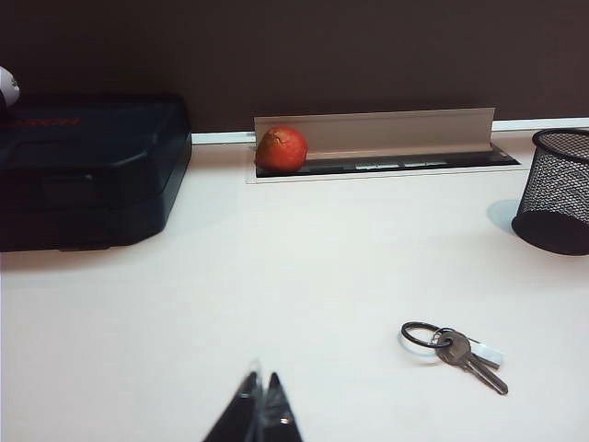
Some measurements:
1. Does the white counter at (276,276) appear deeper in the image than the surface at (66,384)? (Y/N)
Y
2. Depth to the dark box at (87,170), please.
383 mm
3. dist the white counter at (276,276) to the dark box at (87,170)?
197 mm
